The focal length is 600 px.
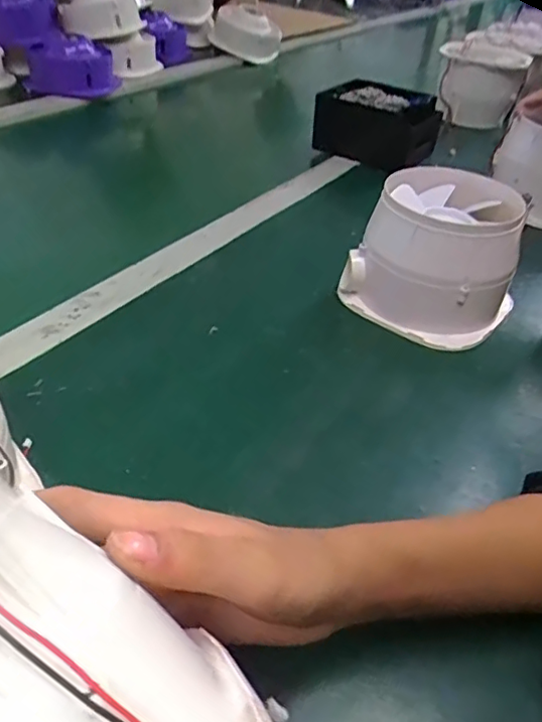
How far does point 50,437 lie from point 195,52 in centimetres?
105.0

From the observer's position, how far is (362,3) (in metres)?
1.907

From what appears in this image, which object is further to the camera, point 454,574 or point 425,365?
point 425,365

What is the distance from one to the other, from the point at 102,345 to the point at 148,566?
11.63 inches

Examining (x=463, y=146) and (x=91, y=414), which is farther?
(x=463, y=146)

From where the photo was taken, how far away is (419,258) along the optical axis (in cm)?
45.5

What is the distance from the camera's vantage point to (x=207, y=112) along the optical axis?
1.317 meters

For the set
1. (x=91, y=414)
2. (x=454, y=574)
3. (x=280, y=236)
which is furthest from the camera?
(x=280, y=236)

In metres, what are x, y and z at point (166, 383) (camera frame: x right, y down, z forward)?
(-0.075, 0.016, 0.429)

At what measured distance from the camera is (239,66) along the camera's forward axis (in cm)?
118.3

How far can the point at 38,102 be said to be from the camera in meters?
0.848

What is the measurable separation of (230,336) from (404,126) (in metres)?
0.454

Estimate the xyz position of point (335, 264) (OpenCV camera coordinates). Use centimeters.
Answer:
(6.4, -9.5, 58.8)

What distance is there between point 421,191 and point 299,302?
6.40 inches

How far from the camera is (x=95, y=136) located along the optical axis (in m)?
1.089

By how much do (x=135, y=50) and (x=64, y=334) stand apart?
0.762 metres

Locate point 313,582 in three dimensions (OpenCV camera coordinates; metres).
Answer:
(0.016, 0.083, 0.220)

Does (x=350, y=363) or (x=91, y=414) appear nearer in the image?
(x=91, y=414)

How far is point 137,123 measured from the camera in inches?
43.33

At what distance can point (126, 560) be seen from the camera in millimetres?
174

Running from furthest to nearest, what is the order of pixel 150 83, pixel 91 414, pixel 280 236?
pixel 150 83 > pixel 280 236 > pixel 91 414

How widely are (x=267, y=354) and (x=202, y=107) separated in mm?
1007

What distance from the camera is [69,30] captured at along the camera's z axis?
95.1cm
